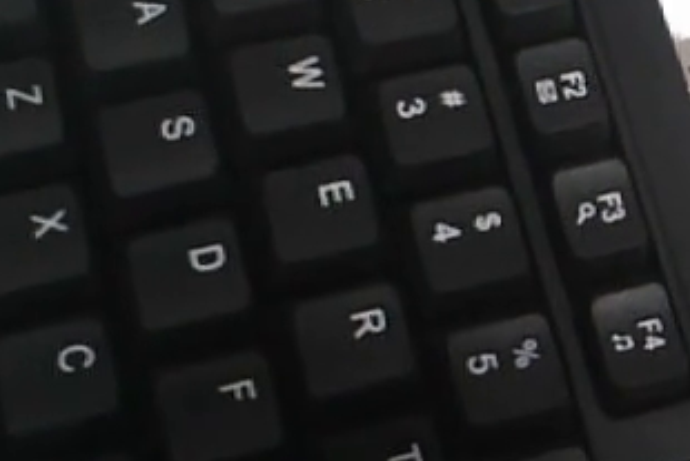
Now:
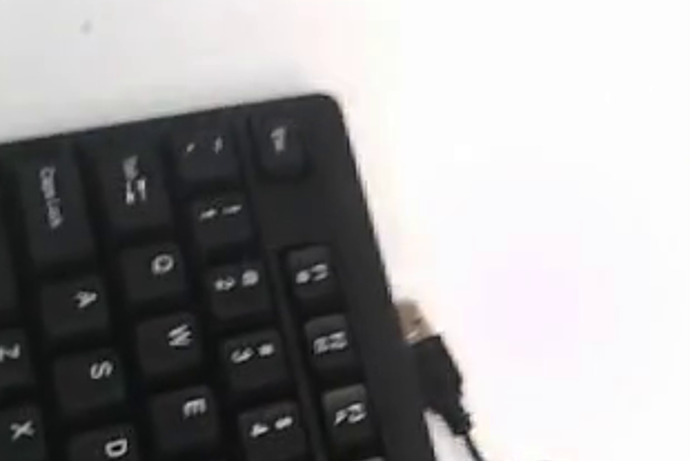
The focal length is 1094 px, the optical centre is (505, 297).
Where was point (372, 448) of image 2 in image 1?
[644, 269]
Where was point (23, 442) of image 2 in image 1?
[51, 242]
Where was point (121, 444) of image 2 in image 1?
[215, 252]
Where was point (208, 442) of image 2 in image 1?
[360, 249]
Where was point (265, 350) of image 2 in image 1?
[452, 99]
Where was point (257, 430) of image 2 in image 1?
[443, 234]
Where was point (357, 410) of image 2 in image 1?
[613, 204]
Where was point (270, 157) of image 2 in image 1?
out of view
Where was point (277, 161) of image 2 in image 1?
out of view
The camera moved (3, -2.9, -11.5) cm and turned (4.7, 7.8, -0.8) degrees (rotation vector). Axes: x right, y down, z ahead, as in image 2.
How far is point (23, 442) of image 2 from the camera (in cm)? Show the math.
Match in image 1: (51, 242)
Lens distortion: small
With the camera's turn undone = (51, 242) rotated by (-4.7, -7.8, 0.8) degrees = (-134, 323)
Shift in x = -134 - 23 = -157 px
Pixels from centre = -134 - 505 = -639 px
Depth = (focal length * move right - pixels from centre * move ahead) / shift = (1094 * 3 - (-639) * (-11.5)) / (-157) = (3282 - 7348.5) / (-157) = -4066.5 / (-157) = 25.9 cm
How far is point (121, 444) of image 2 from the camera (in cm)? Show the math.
Match in image 1: (215, 252)
Lens distortion: small
With the camera's turn undone = (215, 252) rotated by (-4.7, -7.8, 0.8) degrees = (49, 337)
Shift in y = 337 - 444 = -107 px
Pixels from centre = 337 - 297 = 40 px
Depth = (focal length * move down - pixels from centre * move ahead) / shift = (1094 * (-2.9) - 40 * (-11.5)) / (-107) = (-3172.6 - (-460)) / (-107) = -2712.6 / (-107) = 25.4 cm
